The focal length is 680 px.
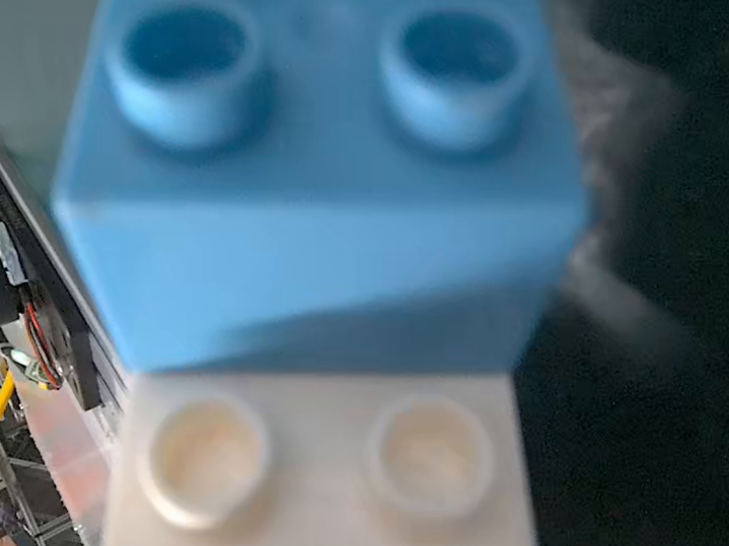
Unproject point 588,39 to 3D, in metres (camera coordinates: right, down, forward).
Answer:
(0.023, -0.022, 0.078)

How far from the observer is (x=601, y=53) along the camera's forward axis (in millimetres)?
78

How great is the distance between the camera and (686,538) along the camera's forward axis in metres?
0.08

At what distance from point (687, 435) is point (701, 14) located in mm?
41

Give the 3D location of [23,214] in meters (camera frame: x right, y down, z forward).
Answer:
(-0.189, -0.030, 0.365)

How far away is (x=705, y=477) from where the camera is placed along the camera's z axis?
0.08 meters

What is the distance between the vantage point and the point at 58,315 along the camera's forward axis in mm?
352

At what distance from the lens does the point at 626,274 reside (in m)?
0.08

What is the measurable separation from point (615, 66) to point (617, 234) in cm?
1.7

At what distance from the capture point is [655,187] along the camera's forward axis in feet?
0.25

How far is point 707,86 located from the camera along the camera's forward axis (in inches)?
2.78

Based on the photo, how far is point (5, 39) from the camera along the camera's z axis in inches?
10.91

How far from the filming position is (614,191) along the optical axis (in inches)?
3.16

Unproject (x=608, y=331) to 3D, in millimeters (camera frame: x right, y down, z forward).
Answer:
(29, 7, 86)
